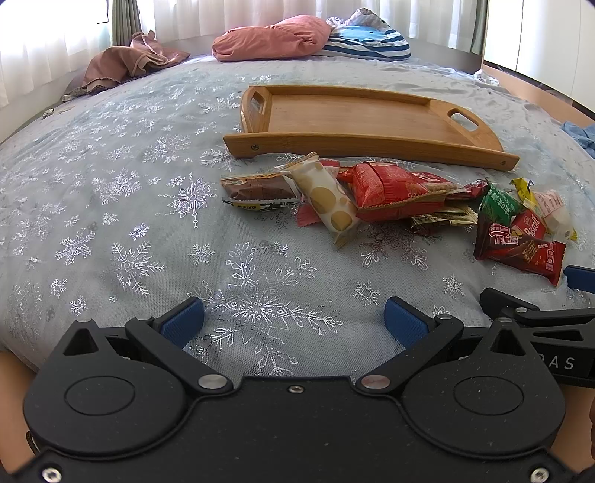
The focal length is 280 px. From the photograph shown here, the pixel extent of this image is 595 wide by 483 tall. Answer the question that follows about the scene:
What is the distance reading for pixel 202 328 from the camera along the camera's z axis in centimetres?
13.5

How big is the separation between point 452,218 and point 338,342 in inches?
5.11

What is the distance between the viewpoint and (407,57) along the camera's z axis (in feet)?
3.72

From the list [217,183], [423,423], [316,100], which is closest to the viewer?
[423,423]

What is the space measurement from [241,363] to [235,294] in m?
0.04

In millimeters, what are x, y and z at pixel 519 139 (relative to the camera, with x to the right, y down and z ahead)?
(440, -187, 391)

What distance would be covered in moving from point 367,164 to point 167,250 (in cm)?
16.0

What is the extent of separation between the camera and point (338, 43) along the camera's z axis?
109.6 centimetres

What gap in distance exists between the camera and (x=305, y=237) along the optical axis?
0.19 m

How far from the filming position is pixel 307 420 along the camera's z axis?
48mm

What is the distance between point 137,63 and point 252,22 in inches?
30.83

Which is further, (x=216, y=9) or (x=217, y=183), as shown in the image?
(x=216, y=9)

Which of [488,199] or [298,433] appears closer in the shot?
[298,433]

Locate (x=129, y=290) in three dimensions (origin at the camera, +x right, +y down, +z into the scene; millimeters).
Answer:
(-104, 35, 148)

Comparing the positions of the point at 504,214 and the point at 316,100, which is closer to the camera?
the point at 504,214

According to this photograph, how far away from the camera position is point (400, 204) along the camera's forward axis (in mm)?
167

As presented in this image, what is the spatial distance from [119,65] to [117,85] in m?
0.11

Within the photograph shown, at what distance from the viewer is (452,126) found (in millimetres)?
385

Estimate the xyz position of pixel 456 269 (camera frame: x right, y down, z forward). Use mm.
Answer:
(109, 24, 167)

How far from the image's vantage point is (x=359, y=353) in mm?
127

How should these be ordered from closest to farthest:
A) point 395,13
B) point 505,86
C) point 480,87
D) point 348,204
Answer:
point 348,204 < point 480,87 < point 505,86 < point 395,13

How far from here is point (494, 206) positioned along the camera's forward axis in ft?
0.62

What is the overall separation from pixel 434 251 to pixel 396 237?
3.0 centimetres
